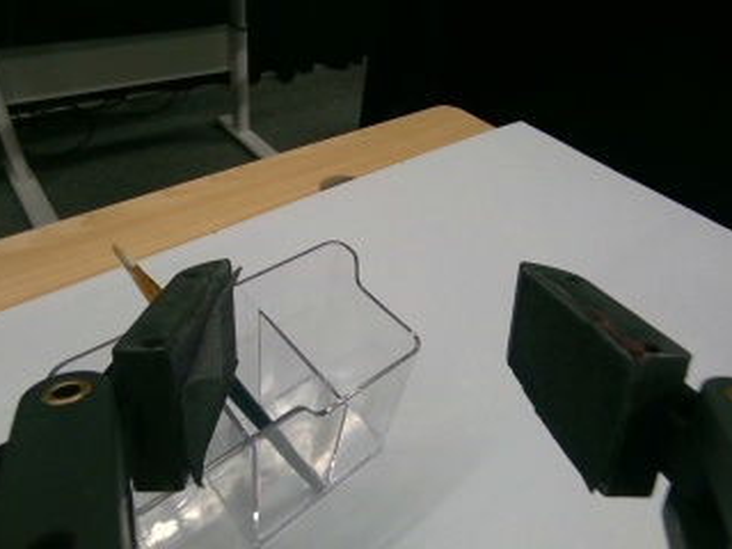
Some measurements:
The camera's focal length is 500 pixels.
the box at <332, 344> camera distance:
25.4 cm
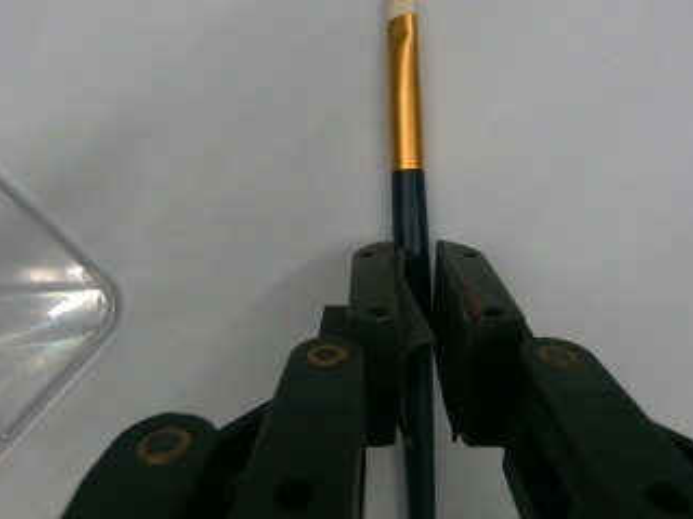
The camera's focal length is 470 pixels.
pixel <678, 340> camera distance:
10.7 cm
